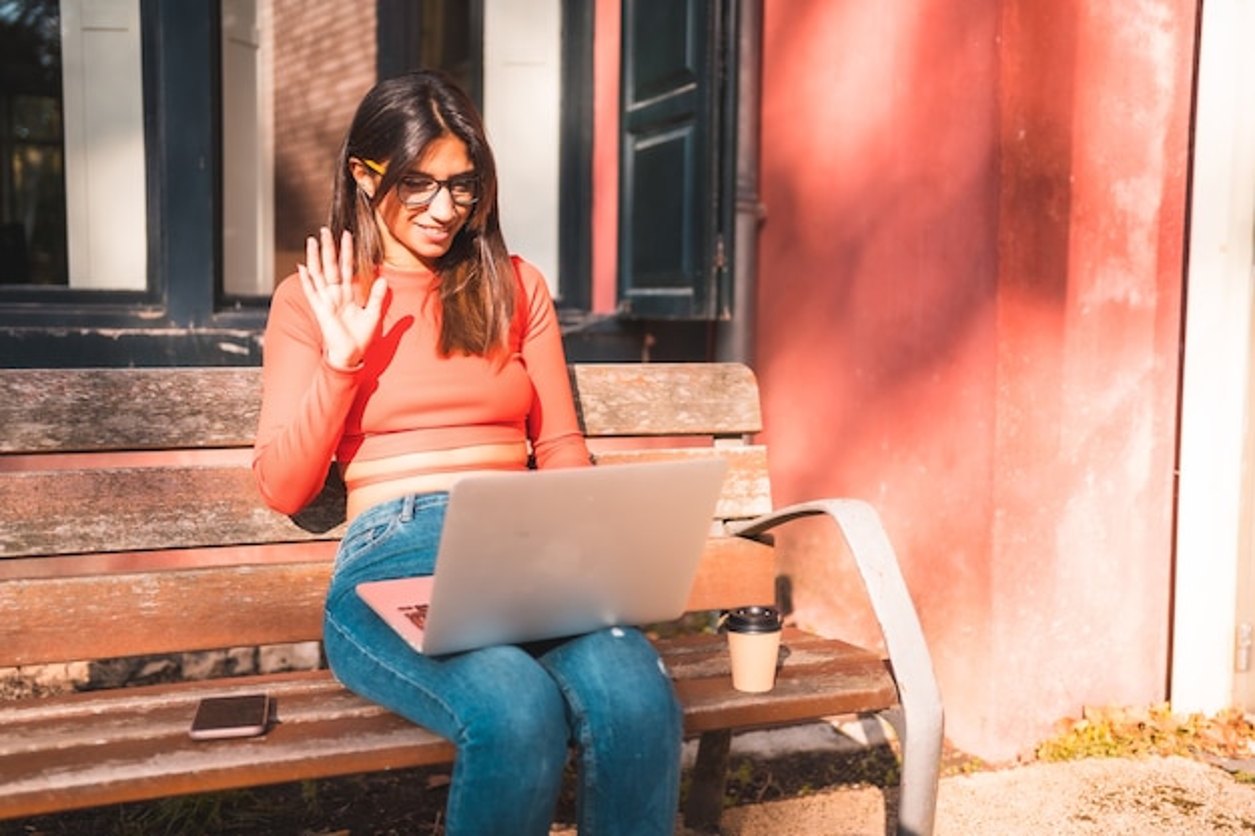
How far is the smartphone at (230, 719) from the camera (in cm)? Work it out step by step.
Edge pixels: (193, 719), (271, 714)
Physical size across the line of sight ≈ 11.6 cm
Apparent size = √((271 - 193)² + (719 - 714)²) = 78 px
Focal length ≈ 1360 px
Distance from the camera = focal length × physical size / apparent size = 1360 × 11.6 / 78 = 202.3 cm
